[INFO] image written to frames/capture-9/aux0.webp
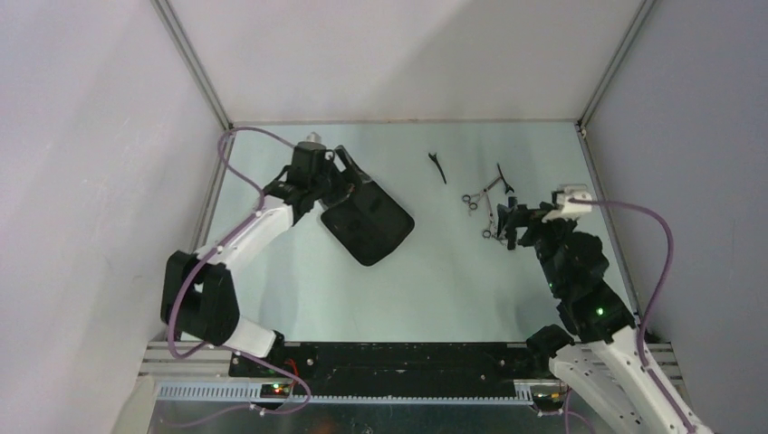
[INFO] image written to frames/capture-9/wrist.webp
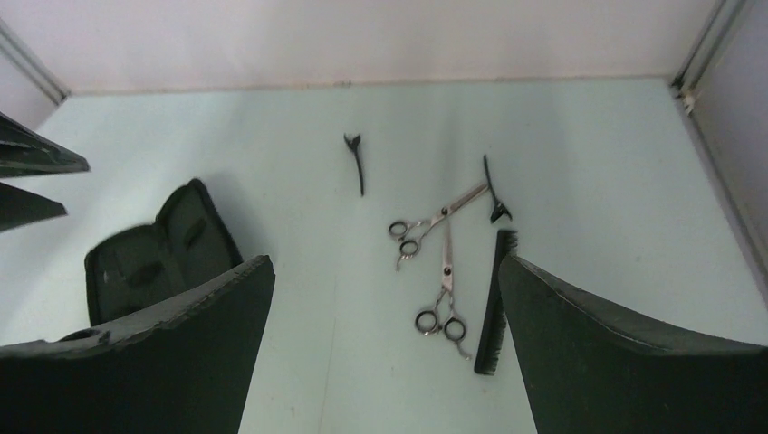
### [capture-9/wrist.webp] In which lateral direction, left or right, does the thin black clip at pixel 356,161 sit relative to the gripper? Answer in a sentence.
With respect to the fingers, the thin black clip at pixel 356,161 is located on the left.

